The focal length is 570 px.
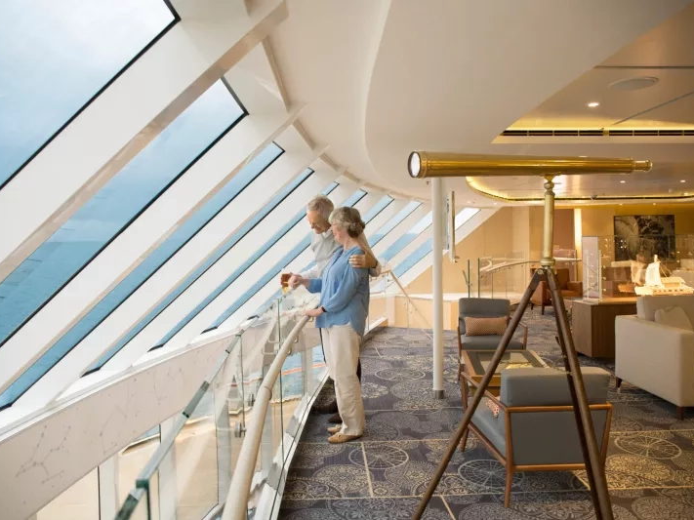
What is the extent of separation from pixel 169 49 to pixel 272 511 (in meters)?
2.51

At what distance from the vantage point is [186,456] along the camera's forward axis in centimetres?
147

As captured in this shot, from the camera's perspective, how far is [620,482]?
3586 mm

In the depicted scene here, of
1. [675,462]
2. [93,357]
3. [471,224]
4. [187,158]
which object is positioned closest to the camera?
[675,462]

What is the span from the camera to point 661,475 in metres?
3.69

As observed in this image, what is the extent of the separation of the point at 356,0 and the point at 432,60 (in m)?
0.67

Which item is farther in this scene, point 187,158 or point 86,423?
point 86,423

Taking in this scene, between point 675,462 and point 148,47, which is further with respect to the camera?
point 675,462

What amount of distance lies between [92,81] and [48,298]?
2.40 meters

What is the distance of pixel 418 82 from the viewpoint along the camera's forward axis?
3659 millimetres

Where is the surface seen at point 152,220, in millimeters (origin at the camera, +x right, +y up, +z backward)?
(-1707, 343, -5006)

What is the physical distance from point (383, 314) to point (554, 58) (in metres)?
9.32

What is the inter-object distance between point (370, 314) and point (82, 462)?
546 cm

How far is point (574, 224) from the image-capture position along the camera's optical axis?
17078mm

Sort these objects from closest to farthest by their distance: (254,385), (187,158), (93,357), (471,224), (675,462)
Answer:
(254,385) → (675,462) → (187,158) → (93,357) → (471,224)

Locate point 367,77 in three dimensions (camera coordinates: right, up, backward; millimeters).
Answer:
(130, 1168, -3680)

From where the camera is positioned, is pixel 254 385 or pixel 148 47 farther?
pixel 148 47

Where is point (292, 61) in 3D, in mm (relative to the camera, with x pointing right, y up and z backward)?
(-349, 1261, -3649)

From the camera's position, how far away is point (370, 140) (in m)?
5.62

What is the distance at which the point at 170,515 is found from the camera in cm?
127

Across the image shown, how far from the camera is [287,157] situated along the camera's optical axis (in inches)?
257

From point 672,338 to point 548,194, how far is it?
410 centimetres

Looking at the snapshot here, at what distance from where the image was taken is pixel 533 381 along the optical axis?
125 inches
